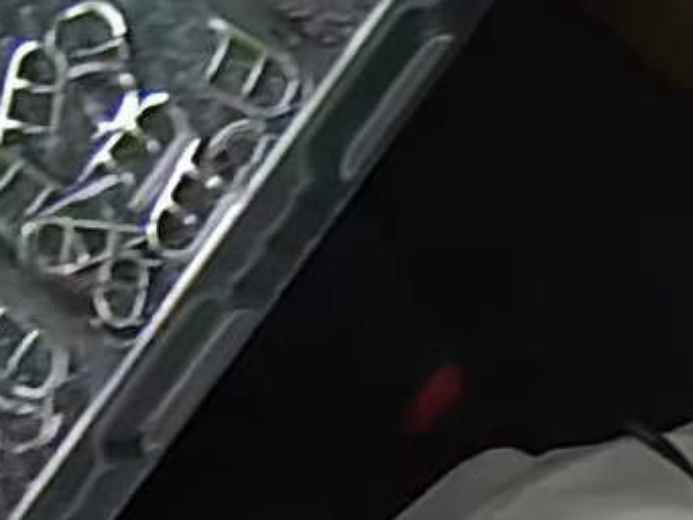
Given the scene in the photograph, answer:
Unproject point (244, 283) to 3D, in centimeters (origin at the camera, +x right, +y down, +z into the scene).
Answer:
(-2.8, 0.6, 34.1)

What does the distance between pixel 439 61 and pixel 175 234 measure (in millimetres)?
95

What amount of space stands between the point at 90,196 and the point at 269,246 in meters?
0.066

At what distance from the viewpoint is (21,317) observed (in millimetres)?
371

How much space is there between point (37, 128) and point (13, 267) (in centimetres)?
4.3

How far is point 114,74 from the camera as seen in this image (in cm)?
36.5

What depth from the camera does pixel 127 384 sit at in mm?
342

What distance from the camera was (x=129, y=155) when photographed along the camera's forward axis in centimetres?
36.8

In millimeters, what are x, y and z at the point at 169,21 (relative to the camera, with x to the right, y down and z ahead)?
(-53, -73, 366)

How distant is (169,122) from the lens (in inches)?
14.38

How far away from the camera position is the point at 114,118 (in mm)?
367

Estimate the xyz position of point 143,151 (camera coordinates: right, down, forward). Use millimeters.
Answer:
(-61, -33, 367)

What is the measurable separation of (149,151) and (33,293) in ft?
0.180

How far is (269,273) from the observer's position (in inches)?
13.66

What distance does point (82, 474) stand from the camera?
1.141 feet

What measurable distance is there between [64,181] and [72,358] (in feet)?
0.175

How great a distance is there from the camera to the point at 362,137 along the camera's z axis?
34.7 cm
